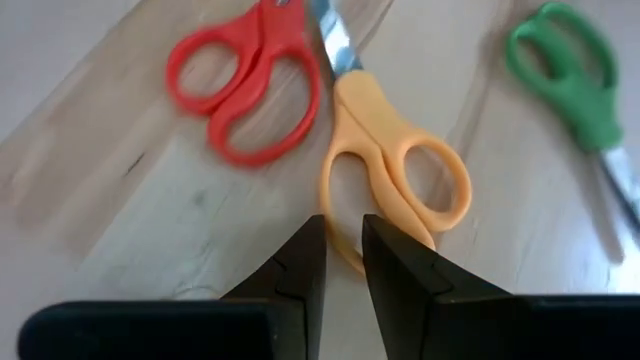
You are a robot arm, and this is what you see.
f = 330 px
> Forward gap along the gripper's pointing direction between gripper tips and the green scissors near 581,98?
About 0.032 m.
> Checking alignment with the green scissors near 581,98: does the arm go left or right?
Right.
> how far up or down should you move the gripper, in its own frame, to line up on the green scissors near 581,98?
Up: 0.041 m.
